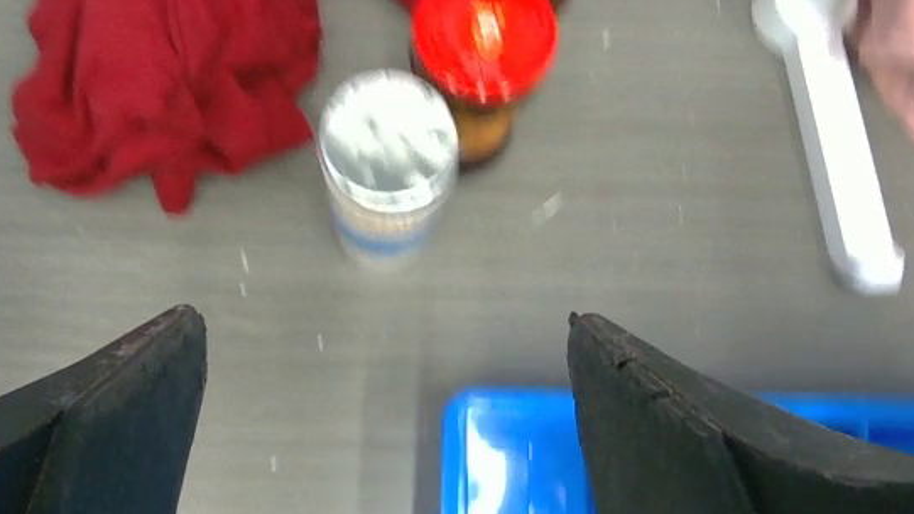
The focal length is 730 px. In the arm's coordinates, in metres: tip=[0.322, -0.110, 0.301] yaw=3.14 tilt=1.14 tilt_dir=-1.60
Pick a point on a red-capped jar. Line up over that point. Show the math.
Red-capped jar: at (484, 17)
Spot straight below the gripper: (369, 395)
Gap right in the picture ~ 0.049 m
Gap up in the picture ~ 0.158 m
Picture right, in the arm's axes = (cos(yaw), sin(yaw)) = (cos(3.14), sin(3.14)) = (-1.000, 0.002)
Picture up, in the arm's axes = (-sin(yaw), cos(yaw)) = (-0.002, -1.000)
Move = gap right * picture right + gap up * picture up = 0.049 * (-1.000, 0.002) + 0.158 * (-0.002, -1.000) = (-0.049, -0.158) m
New position = tip + move = (0.322, -0.110) + (-0.049, -0.158) = (0.273, -0.268) m
Distance to move = sqrt((-0.049)**2 + (-0.158)**2) = 0.165 m
Lined up before the move (within 0.02 m)? 0.165 >= 0.02, so no
